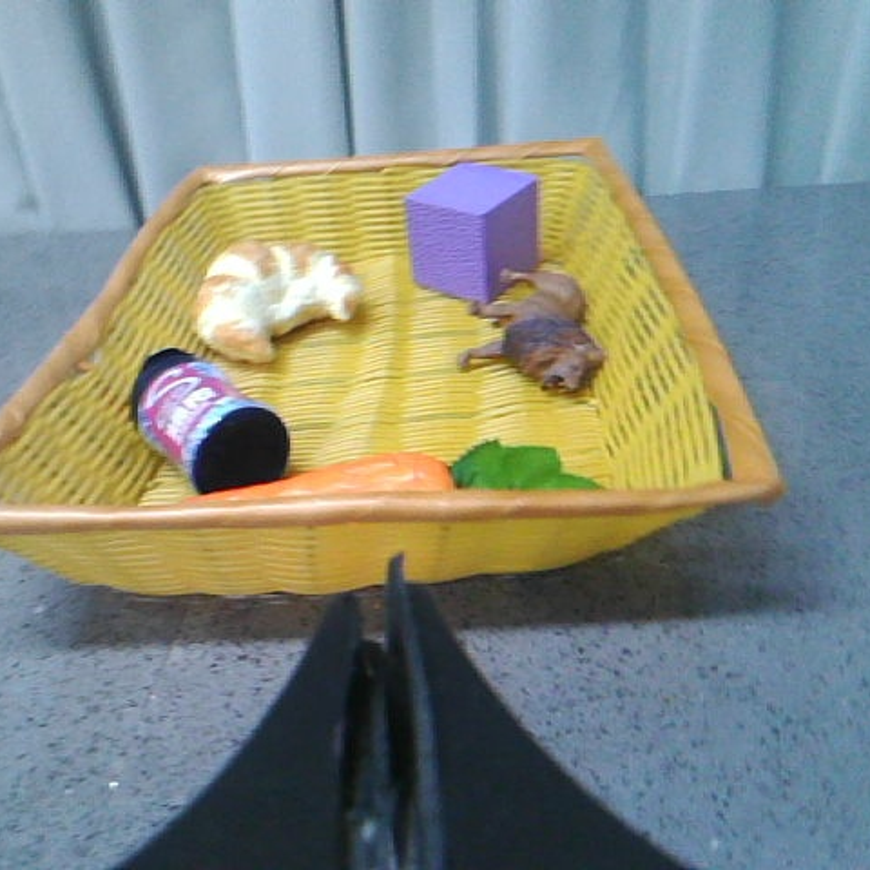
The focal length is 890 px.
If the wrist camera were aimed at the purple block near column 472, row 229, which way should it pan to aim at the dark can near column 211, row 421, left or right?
left
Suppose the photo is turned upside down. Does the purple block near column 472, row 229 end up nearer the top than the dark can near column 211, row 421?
no
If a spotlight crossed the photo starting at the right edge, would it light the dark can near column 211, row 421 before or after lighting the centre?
after
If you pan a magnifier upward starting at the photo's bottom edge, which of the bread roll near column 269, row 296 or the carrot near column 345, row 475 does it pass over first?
the carrot
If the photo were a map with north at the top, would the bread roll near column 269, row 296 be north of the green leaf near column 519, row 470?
yes
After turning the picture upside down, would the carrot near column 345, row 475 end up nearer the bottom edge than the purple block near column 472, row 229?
no
